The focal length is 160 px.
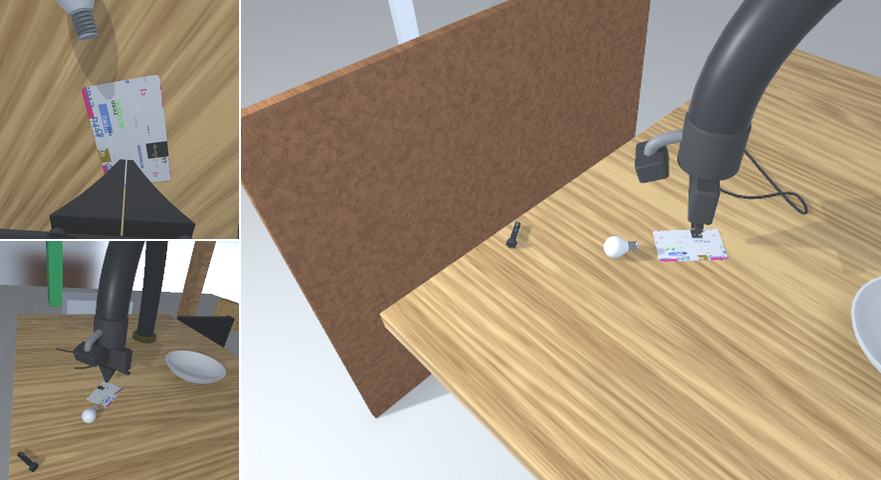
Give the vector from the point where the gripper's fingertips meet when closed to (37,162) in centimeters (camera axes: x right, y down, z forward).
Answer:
(-7.2, 1.2, 4.9)

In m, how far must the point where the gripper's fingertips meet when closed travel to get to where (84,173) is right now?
0.062

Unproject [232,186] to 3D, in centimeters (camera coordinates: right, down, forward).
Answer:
(9.3, 5.6, 12.9)

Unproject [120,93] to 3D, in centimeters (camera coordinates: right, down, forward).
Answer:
(0.1, -1.8, 11.2)

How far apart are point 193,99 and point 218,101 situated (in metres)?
0.017

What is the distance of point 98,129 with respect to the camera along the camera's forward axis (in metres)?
0.123

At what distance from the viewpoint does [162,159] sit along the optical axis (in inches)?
4.97

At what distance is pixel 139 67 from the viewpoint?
0.345 ft

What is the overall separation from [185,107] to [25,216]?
0.181m

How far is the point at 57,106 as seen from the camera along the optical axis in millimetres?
121

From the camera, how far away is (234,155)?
119 mm

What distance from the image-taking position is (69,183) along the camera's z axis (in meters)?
0.146

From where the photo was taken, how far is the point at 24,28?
0.345 ft

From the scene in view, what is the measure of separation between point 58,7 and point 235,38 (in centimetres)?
10.6

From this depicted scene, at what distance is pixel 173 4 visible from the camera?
91mm

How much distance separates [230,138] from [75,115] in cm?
11.5

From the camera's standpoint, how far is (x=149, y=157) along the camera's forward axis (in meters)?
0.127

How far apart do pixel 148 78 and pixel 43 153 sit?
4.04 inches

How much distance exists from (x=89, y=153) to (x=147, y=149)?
0.150ft

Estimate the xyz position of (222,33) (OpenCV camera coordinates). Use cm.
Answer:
(6.1, -5.1, 9.3)
